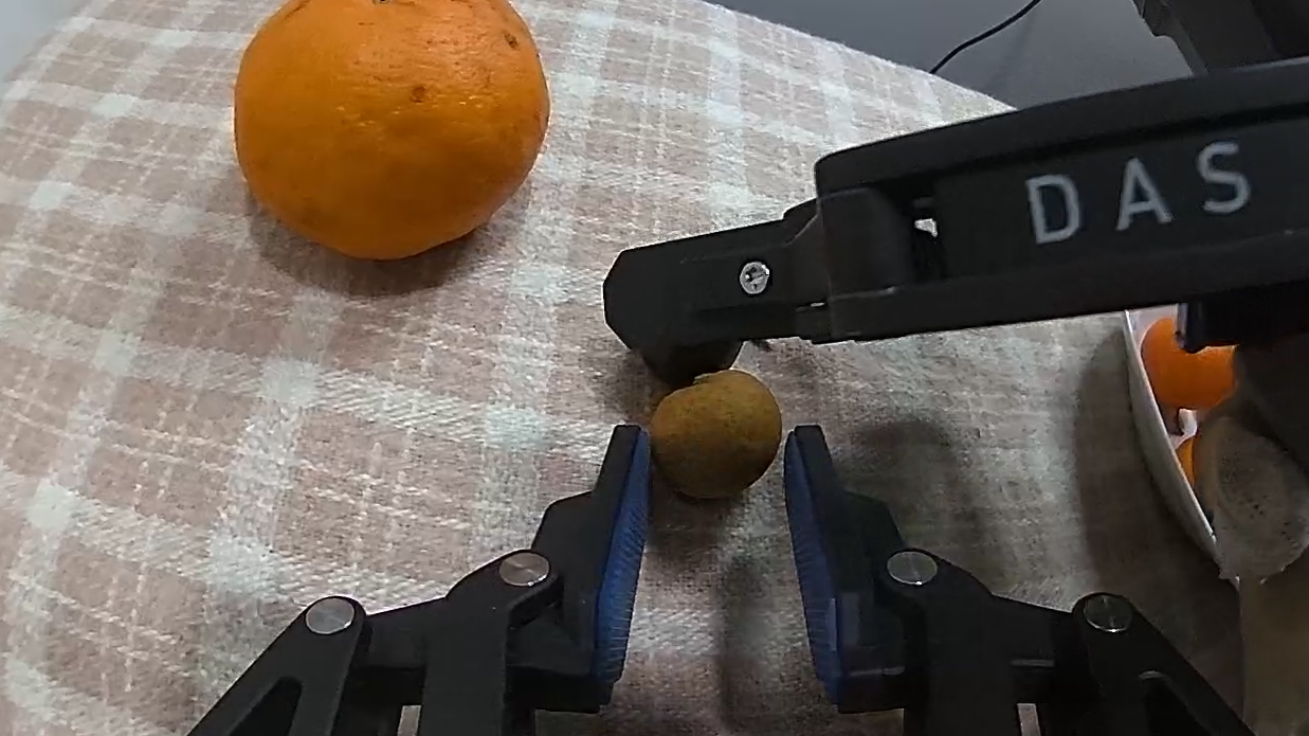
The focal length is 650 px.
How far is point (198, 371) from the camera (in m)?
0.101
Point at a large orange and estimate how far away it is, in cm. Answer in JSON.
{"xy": [392, 107], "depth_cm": 10.3}
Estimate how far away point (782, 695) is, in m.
0.105
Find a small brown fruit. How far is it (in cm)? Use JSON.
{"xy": [717, 433], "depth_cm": 11.8}
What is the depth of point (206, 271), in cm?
11.4
